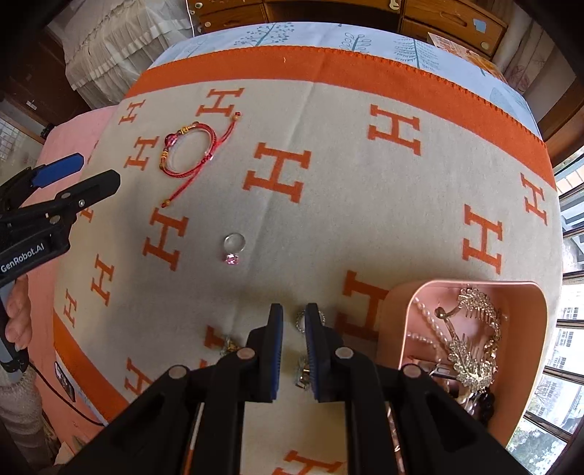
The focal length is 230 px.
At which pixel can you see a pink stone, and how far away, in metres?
(231, 259), 0.153 metres

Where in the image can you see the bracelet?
(182,173)

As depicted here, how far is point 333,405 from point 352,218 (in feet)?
0.433

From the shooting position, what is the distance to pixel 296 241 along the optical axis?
150 millimetres

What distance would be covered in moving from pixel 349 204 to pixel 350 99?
106 millimetres

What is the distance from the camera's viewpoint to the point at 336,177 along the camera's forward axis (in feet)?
0.501

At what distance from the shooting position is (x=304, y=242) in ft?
0.489

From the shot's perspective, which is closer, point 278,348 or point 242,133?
point 278,348

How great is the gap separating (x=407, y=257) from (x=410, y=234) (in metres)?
0.016

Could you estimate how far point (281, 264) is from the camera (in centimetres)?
14.9

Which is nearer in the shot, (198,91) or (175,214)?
(175,214)

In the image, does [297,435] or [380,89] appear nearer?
[297,435]

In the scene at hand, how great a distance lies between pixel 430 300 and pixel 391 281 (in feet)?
0.103

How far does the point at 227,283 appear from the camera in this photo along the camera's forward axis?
15.3cm

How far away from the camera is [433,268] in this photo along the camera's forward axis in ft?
0.435

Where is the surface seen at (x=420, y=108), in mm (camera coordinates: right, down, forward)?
(119, -133, 151)

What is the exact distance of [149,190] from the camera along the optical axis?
0.590 feet

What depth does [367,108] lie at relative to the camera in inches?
6.23

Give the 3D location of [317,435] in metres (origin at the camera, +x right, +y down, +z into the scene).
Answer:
(0.019, 0.138, 0.125)
